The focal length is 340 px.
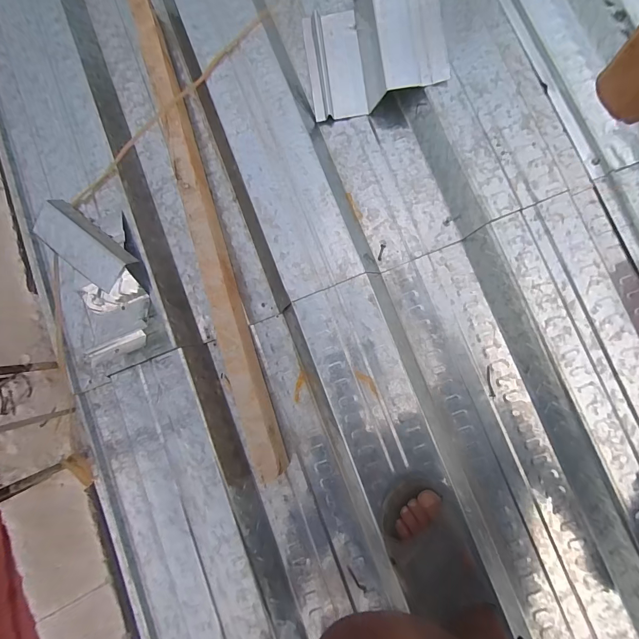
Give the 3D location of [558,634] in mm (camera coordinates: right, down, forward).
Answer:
(363, 478, 517)

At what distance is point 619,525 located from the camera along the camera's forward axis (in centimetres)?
48.7

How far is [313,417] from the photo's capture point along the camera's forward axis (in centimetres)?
57.4

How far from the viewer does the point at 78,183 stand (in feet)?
1.946

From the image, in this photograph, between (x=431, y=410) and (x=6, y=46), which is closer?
(x=431, y=410)

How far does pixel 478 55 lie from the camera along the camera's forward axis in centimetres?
55.0

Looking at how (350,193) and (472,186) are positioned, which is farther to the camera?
(350,193)

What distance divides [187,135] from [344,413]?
0.542 meters

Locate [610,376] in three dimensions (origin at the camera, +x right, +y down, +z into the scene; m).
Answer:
(0.419, 0.083, 0.491)

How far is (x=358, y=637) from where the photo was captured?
0.608 feet

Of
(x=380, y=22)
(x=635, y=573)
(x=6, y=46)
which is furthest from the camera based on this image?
(x=6, y=46)

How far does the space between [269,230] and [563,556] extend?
684mm

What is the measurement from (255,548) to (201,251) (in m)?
0.480

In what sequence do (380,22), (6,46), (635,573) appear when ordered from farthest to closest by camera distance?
(6,46) → (380,22) → (635,573)

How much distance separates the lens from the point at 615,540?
19.53 inches

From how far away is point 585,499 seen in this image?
0.519 m

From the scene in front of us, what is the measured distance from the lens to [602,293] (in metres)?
0.498

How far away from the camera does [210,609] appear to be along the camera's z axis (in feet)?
1.698

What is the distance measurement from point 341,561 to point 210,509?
233 millimetres

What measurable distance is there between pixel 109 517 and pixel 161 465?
17.7 cm

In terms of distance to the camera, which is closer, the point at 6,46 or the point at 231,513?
the point at 231,513

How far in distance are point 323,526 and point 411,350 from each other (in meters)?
0.328

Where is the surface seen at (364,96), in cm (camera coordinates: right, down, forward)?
(8.0, -39.8, 60.9)
